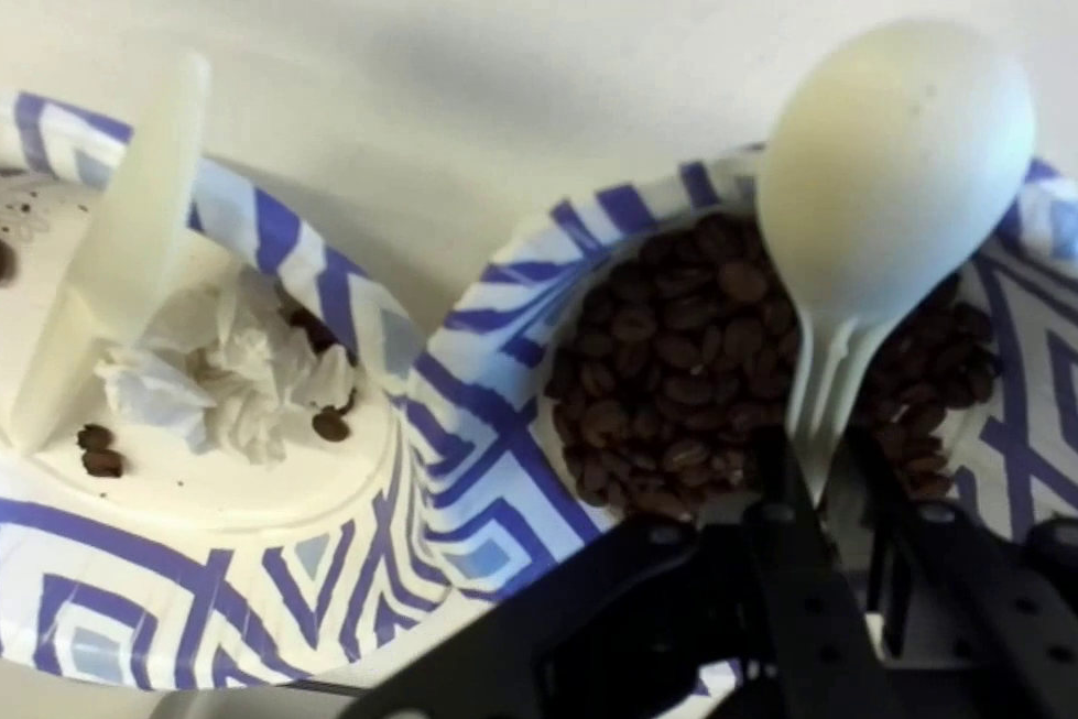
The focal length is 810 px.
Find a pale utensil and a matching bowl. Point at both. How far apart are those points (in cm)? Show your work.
Pale utensil: pixel (150, 209), depth ≈ 11.0 cm
Matching bowl: pixel (314, 600), depth ≈ 19.9 cm
Difference in the image plane ≈ 7.7 cm
Depth difference = 19.9 - 11.0 = 8.9 cm
Total distance = √(difference in the image plane² + depth difference²) = √(7.7² + 8.9²) = 11.8 cm
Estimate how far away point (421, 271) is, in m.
0.169
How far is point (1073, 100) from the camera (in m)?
0.145
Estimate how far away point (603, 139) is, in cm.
15.1
